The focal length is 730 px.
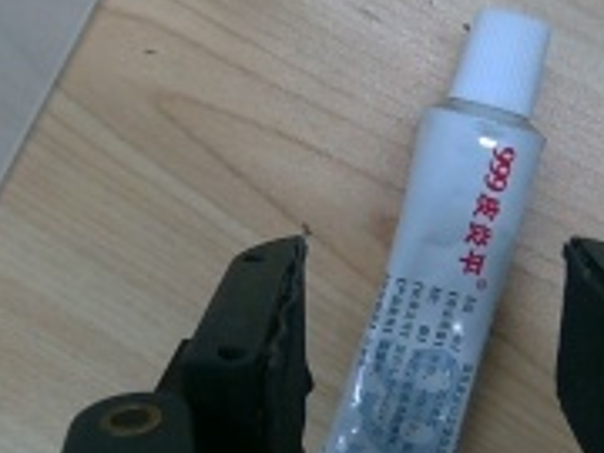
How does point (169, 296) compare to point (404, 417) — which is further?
point (169, 296)

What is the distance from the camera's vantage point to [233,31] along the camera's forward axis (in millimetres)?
144

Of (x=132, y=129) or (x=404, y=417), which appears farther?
(x=132, y=129)

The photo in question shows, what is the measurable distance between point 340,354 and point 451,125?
0.167 feet

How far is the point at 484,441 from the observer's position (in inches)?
5.47

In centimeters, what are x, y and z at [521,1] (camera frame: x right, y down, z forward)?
(4.1, -4.2, 13.4)

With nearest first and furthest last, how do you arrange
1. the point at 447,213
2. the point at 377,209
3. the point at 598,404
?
1. the point at 598,404
2. the point at 447,213
3. the point at 377,209

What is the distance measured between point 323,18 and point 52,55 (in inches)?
2.14

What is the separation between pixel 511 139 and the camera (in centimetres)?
11.7

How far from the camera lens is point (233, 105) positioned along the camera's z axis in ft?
0.475

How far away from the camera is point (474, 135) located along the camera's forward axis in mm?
117

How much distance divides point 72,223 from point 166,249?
0.020 m

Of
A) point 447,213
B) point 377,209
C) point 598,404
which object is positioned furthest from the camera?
point 377,209

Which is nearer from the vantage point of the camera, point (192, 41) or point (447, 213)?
point (447, 213)

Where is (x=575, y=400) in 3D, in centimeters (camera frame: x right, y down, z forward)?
(3.6, 2.3, 9.3)

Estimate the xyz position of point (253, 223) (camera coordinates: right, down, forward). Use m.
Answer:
(-0.009, -0.001, 0.145)

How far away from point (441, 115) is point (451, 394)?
0.048 meters

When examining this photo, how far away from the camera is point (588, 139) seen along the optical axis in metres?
0.133

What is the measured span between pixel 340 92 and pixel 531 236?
4.6 centimetres

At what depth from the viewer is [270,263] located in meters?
0.094

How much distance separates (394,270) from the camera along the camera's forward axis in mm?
125

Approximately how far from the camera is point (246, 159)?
0.475ft

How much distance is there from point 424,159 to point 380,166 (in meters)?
0.019
